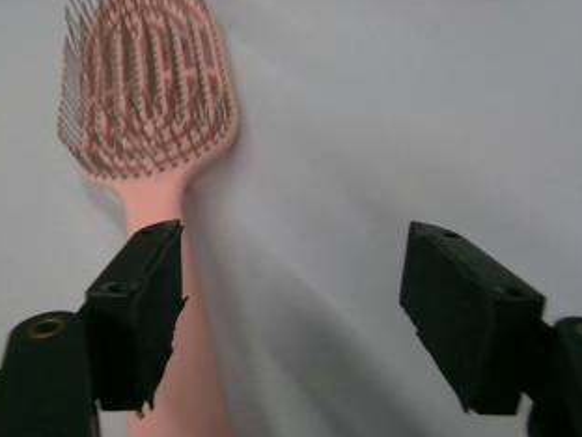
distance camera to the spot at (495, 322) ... 7.1 centimeters
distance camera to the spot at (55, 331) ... 6.0 centimeters
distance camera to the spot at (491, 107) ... 17.8 centimeters
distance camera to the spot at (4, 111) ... 19.0 centimeters
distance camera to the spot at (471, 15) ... 20.4 centimeters
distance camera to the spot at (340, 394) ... 13.0 centimeters
